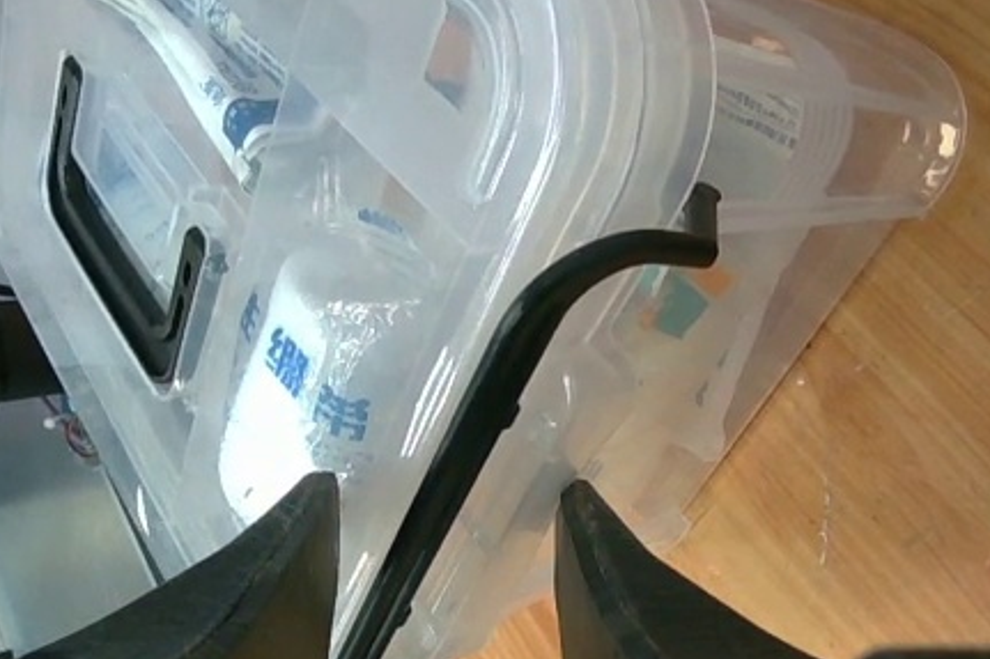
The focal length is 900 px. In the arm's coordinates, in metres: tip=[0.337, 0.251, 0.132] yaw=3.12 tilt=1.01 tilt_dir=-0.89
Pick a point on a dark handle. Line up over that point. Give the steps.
Dark handle: at (157, 329)
Where the gripper would land: (451, 497)
Offset right in the image ≈ -0.080 m
Offset up in the image ≈ 0.022 m
Image right, in the arm's axes = (cos(yaw), sin(yaw)) = (cos(3.12), sin(3.12)) = (-1.000, 0.022)
Image up, in the arm's axes = (-sin(yaw), cos(yaw)) = (-0.022, -1.000)
Move = offset right × image right + offset up × image up = -0.080 × (-1.000, 0.022) + 0.022 × (-0.022, -1.000) = (0.080, -0.024) m
Target = tip + move = (0.337, 0.251) + (0.080, -0.024) = (0.417, 0.227) m
Distance to move = √(0.080² + (-0.024)²) = 0.084 m
Lined up before moving (within 0.02 m)? 0.084 ≥ 0.02, so no
